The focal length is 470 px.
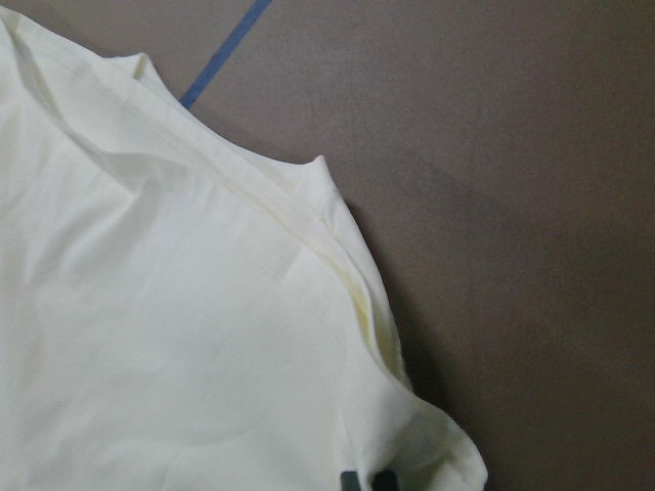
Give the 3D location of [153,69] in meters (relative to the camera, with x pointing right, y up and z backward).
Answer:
(-0.119, 0.118, -0.320)

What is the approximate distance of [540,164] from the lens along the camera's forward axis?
0.22m

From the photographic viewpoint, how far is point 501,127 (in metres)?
0.23

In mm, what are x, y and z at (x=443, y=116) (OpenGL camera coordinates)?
(59, 66, -243)

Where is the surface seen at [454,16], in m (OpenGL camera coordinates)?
(0.067, 0.122, -0.253)

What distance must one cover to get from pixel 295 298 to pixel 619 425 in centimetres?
15.2

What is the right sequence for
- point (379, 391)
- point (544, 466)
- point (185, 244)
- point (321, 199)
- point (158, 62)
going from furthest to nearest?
point (158, 62) > point (185, 244) > point (321, 199) > point (544, 466) > point (379, 391)

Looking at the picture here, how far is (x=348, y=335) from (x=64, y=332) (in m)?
0.18

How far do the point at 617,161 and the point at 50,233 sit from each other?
1.079 feet

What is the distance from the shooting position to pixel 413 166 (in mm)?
243

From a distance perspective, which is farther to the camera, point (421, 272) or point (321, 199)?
point (321, 199)

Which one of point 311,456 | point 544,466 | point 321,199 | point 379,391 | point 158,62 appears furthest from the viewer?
point 158,62

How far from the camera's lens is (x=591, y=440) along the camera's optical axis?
0.632ft

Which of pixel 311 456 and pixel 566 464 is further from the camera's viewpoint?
pixel 311 456

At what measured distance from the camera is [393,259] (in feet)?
0.78

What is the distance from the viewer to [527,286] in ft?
0.70

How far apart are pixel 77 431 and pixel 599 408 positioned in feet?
0.88

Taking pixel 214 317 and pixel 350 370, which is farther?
pixel 214 317

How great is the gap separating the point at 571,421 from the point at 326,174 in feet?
0.53

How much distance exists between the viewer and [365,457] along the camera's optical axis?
0.16 metres

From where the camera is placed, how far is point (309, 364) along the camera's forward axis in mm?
235

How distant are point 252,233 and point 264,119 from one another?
71 millimetres

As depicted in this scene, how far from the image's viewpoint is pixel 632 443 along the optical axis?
0.615ft
